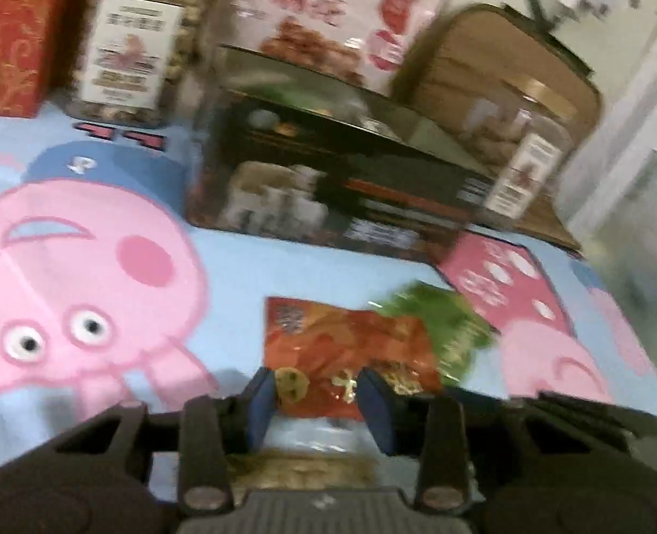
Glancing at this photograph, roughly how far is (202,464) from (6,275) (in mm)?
143

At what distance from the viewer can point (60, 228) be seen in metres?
0.171

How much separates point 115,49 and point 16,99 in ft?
0.287

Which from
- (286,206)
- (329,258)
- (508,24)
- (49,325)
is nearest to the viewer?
(49,325)

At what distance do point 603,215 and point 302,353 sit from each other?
0.651m

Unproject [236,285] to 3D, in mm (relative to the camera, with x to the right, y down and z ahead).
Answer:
(-46, 9, 198)

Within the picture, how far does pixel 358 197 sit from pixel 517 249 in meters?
0.264

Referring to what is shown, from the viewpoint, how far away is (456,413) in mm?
83

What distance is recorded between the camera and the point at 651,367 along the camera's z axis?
38.9 cm

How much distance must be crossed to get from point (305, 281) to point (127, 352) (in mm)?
107

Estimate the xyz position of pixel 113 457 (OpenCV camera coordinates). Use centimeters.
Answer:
(-4.1, 3.6, 6.2)

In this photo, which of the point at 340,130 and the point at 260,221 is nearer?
the point at 340,130

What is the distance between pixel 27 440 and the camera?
9.9cm

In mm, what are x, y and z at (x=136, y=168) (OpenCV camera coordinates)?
(-124, -65, 234)

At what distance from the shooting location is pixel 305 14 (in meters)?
0.294

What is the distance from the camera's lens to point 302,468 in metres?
0.134

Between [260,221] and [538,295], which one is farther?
[538,295]

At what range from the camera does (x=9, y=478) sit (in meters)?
0.047

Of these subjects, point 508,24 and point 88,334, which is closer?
point 88,334

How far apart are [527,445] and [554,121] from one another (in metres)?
0.387

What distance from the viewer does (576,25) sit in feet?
1.375

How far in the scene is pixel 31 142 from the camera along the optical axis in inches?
8.17

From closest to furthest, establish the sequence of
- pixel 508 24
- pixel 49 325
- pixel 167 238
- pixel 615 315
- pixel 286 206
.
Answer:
pixel 49 325 < pixel 167 238 < pixel 286 206 < pixel 508 24 < pixel 615 315
